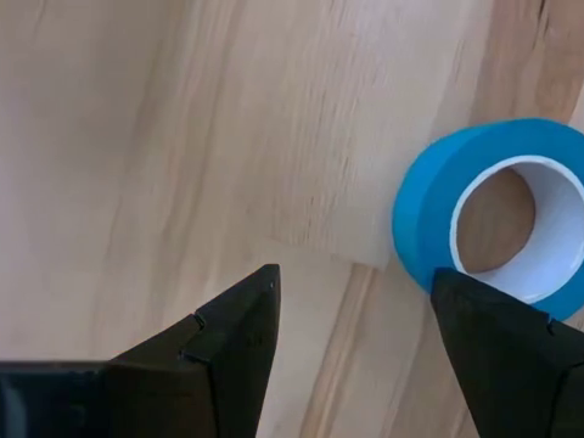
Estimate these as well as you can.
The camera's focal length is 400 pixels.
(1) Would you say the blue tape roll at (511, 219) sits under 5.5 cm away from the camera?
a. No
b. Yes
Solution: a
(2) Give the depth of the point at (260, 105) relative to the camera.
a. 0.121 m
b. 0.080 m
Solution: a
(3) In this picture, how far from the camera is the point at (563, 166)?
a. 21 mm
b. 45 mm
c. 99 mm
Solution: c
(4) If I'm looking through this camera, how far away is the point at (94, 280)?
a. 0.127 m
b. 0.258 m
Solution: a
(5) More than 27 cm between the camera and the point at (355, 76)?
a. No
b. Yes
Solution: a
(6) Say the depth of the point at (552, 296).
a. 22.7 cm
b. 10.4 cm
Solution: b
